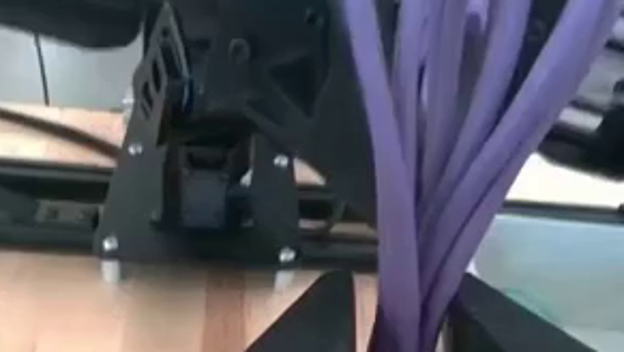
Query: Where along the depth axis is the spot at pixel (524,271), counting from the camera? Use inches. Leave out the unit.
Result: 16.2
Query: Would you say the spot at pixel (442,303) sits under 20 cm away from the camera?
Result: yep
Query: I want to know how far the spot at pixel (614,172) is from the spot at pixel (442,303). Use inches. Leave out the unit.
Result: 4.7
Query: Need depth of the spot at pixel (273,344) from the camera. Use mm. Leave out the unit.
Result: 78
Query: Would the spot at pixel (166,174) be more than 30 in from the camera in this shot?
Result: nope
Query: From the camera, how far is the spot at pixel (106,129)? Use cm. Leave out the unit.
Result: 55.4
